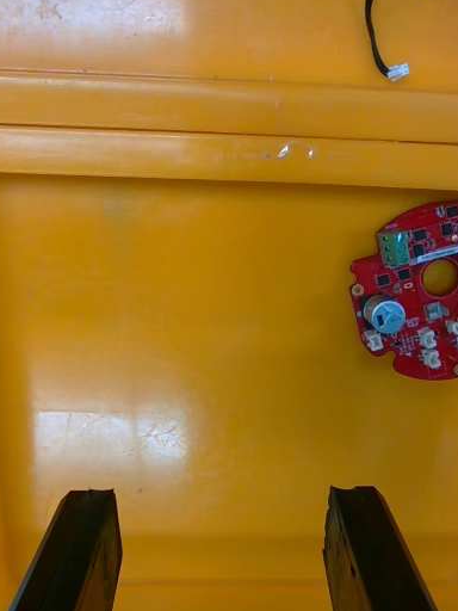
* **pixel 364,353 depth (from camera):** 10.1 inches.
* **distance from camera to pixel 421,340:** 9.4 inches.
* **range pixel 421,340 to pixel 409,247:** 1.9 inches.
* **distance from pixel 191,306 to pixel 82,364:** 2.7 inches.
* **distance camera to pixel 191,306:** 9.5 inches.
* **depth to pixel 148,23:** 7.6 inches.
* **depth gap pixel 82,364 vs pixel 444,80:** 1.9 inches.
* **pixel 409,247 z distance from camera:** 8.9 inches.
